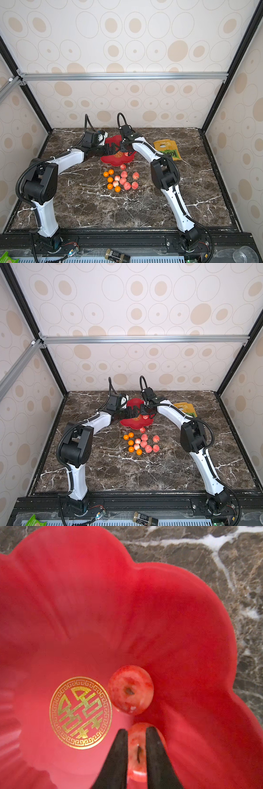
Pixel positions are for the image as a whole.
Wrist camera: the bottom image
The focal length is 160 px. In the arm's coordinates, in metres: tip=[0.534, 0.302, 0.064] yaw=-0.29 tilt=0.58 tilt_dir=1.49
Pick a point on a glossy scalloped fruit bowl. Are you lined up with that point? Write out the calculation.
Glossy scalloped fruit bowl: pixel (57, 591)
Going straight down, the gripper lands at: (141, 722)
Gap right in the picture ≈ -0.068 m
Gap up in the picture ≈ 0.095 m
Picture right, in the arm's axes = (cos(yaw), sin(yaw)) = (cos(-0.29), sin(-0.29)) = (0.958, -0.286)
Picture up, in the arm's axes = (-sin(yaw), cos(yaw)) = (0.286, 0.958)
Move = gap right * picture right + gap up * picture up = -0.068 * (0.958, -0.286) + 0.095 * (0.286, 0.958) = (-0.038, 0.110) m
Goal = tip + move = (0.534, 0.302) + (-0.038, 0.110) = (0.496, 0.412) m
Distance to move = sqrt((-0.038)^2 + 0.110^2) = 0.116 m
Lined up (within 0.02 m)? 0.116 >= 0.02, so no
